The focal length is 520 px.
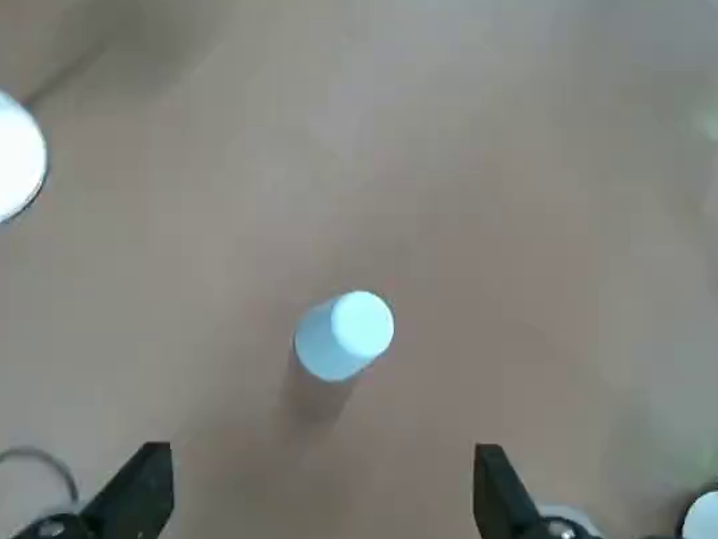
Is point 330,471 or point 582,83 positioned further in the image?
point 582,83

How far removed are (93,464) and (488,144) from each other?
562mm

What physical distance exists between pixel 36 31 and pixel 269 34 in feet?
0.772

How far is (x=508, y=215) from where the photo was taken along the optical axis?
2.125 feet

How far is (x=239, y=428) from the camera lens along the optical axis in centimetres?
45.0

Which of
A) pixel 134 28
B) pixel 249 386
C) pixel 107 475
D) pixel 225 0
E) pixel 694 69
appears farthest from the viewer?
pixel 694 69

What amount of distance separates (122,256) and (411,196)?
0.314 metres

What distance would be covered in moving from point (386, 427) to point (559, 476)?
0.208 meters

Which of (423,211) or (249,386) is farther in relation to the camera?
(423,211)

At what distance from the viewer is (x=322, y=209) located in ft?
1.813

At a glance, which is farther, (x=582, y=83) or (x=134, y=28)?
(x=582, y=83)

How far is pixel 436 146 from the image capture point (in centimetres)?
64.0

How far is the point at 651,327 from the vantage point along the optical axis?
0.676 m

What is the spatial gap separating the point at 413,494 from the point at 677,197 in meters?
0.612

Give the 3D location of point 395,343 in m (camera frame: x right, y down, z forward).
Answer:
(0.038, 0.076, 0.533)

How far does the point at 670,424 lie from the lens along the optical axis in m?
0.634

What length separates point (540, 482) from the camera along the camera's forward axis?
0.542m

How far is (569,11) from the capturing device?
839 mm

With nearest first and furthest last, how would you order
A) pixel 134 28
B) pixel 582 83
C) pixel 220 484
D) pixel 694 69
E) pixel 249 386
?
pixel 220 484, pixel 249 386, pixel 134 28, pixel 582 83, pixel 694 69

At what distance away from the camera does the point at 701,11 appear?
0.995 meters

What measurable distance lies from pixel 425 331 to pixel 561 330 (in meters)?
0.185

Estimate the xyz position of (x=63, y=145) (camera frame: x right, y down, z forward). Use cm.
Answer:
(-27.1, -11.4, 47.4)

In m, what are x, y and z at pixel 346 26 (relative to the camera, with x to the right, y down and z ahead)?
(-0.016, -0.301, 0.650)
